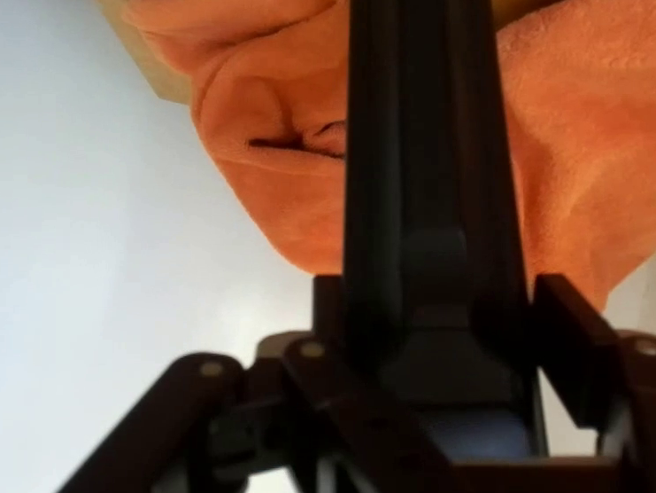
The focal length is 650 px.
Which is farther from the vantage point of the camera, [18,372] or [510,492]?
[18,372]

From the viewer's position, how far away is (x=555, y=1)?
29.3 centimetres

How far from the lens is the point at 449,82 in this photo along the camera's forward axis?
6.44 inches

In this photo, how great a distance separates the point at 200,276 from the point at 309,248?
26.6 centimetres

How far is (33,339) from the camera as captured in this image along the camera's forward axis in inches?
25.19

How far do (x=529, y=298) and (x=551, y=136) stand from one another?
148 mm

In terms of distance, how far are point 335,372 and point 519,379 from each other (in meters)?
0.05

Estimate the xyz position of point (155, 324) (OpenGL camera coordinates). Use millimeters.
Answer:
(-173, -78, -648)

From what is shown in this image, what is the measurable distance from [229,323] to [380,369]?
523 mm

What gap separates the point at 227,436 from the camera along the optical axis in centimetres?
11.4

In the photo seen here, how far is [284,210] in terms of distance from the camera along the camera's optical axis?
0.40 metres

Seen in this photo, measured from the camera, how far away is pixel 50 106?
0.62m

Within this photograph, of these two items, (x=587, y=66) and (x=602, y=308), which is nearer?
(x=587, y=66)

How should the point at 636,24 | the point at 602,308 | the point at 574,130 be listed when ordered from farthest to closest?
the point at 602,308 → the point at 574,130 → the point at 636,24

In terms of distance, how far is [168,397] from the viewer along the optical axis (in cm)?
10.7

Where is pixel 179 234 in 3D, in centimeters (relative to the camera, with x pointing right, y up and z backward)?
(-14.8, 1.2, -64.4)

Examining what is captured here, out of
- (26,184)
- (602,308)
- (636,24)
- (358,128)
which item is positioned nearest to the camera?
(358,128)

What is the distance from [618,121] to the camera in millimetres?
288

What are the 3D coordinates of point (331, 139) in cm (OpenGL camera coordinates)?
(0.2, 6.3, -38.2)

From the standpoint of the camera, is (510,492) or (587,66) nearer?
(510,492)

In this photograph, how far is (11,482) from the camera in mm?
651

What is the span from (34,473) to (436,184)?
2.104 feet

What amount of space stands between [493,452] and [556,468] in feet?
0.14
